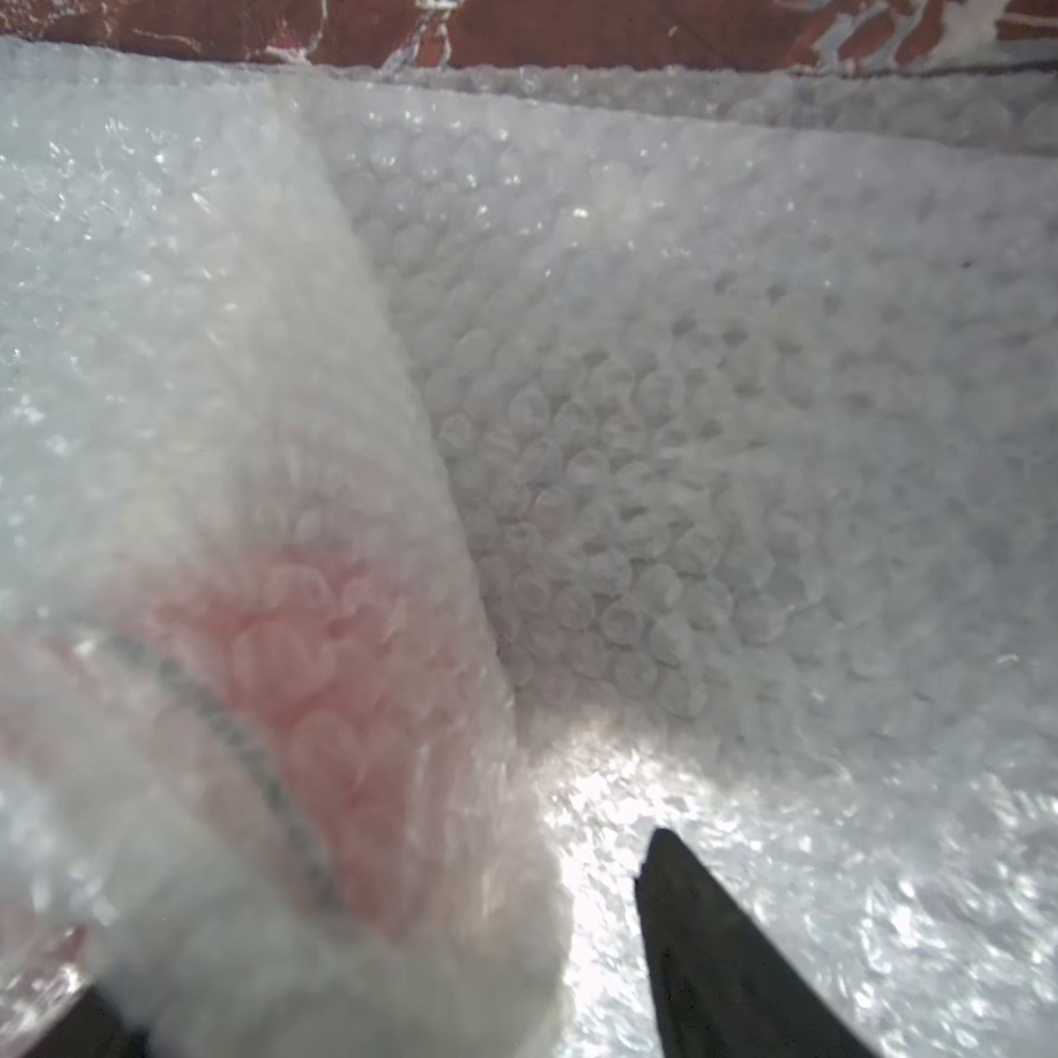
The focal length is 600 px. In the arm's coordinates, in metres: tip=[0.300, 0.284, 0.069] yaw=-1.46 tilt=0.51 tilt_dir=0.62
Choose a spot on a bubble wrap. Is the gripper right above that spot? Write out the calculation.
Bubble wrap: at (867, 435)
Going straight down, the gripper lands at: (502, 738)
Gap right in the image ≈ 0.075 m
Gap up in the image ≈ 0.067 m
Image right, in the arm's axes = (cos(yaw), sin(yaw)) = (cos(-1.46), sin(-1.46)) = (0.111, -0.994)
Image up, in the arm's axes = (-sin(yaw), cos(yaw)) = (0.994, 0.111)
Move = gap right · image right + gap up · image up = 0.075 · (0.111, -0.994) + 0.067 · (0.994, 0.111) = (0.075, -0.067) m
Goal = tip + move = (0.300, 0.284) + (0.075, -0.067) = (0.375, 0.217) m
Distance to move = √(0.075² + (-0.067)²) = 0.101 m
Lined up (within 0.02 m)? 0.101 ≥ 0.02, so no
